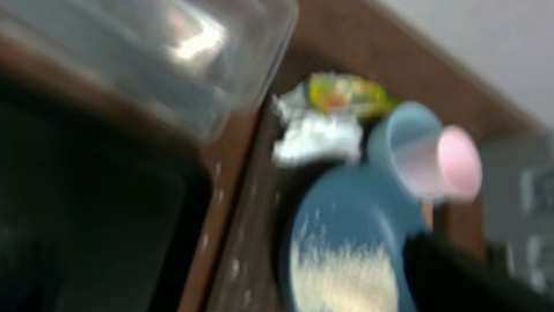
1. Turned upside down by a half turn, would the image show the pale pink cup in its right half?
No.
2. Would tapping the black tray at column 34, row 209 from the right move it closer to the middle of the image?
No.
